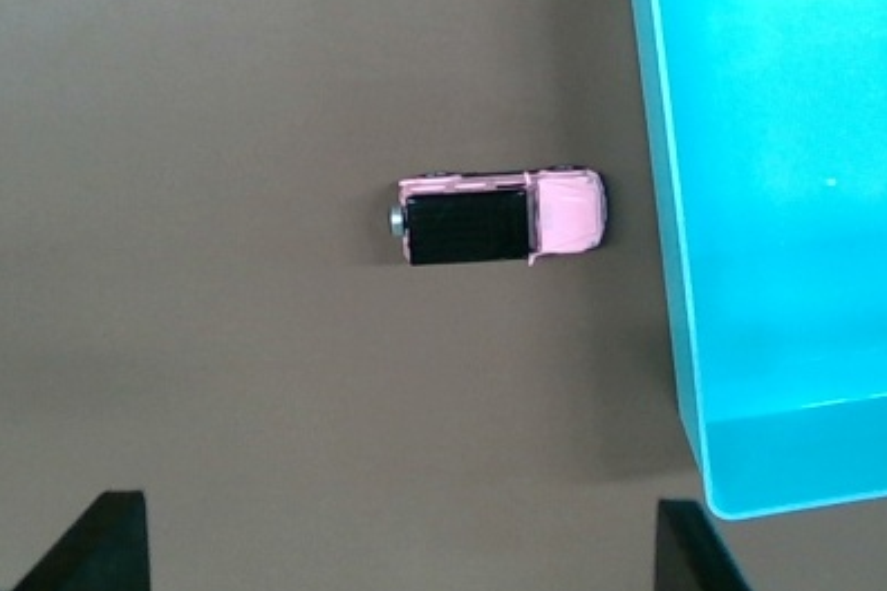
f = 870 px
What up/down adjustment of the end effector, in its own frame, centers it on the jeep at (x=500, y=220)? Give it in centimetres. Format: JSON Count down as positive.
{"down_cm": -0.7}

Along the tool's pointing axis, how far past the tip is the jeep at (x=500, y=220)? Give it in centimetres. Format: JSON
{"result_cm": 34.7}

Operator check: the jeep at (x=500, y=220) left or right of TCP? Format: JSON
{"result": "right"}

